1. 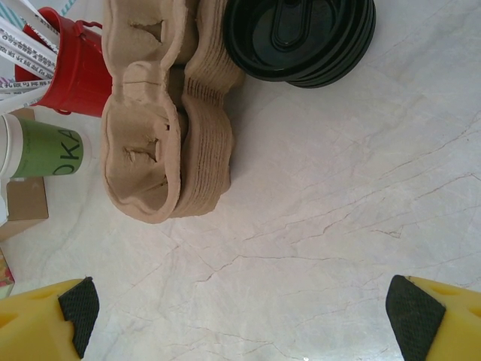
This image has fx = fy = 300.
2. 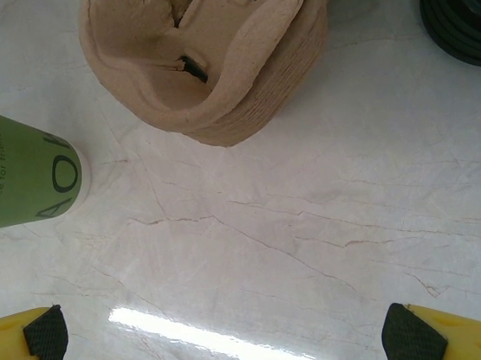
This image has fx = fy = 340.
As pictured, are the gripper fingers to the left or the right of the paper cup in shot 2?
right
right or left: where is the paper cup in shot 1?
left
